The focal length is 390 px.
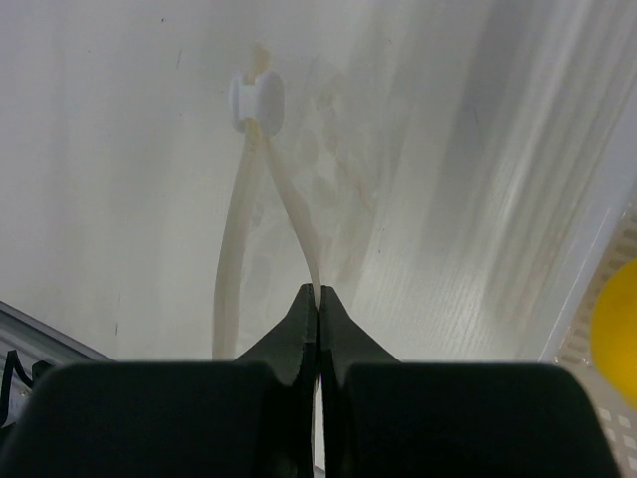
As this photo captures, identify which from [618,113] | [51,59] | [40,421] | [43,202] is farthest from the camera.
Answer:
[43,202]

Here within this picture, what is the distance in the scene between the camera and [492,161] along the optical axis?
0.787ft

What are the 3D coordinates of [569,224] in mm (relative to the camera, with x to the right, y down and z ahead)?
(148, -11, 232)

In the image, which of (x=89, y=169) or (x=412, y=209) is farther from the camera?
(x=89, y=169)

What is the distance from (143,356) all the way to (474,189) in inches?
13.97

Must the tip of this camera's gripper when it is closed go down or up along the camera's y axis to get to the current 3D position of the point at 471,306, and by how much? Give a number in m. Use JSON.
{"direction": "down", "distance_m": 0.024}

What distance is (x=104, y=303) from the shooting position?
1.329ft

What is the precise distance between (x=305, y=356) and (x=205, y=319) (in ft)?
0.974

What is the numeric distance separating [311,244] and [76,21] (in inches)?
11.13

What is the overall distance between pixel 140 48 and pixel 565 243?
13.60 inches

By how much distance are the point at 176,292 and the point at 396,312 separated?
0.205m

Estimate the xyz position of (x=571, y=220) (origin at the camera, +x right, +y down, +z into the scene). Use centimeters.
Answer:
(14.9, -1.4, 23.1)

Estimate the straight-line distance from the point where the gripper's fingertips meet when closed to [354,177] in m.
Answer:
0.141

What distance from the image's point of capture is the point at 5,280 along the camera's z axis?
461mm

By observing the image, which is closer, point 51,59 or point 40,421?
point 40,421

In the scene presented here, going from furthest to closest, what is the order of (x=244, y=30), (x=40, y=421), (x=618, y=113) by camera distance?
1. (x=244, y=30)
2. (x=618, y=113)
3. (x=40, y=421)

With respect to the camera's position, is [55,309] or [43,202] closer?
[43,202]

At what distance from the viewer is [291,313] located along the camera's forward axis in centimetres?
11.4

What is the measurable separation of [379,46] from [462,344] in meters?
0.208

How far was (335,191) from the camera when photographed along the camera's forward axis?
0.915ft

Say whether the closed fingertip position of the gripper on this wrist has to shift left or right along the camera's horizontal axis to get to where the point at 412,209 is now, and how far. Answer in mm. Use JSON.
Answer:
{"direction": "right", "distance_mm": 63}

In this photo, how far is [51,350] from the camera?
1.485 ft

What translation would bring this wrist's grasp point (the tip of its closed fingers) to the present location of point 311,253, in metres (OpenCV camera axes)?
(-0.007, -0.012, 0.151)

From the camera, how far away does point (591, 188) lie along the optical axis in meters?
0.223

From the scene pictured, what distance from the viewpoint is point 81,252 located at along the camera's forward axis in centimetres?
40.0

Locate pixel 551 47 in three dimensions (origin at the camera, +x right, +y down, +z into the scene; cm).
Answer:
(12.8, -10.9, 21.5)

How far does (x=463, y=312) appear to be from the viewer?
268mm
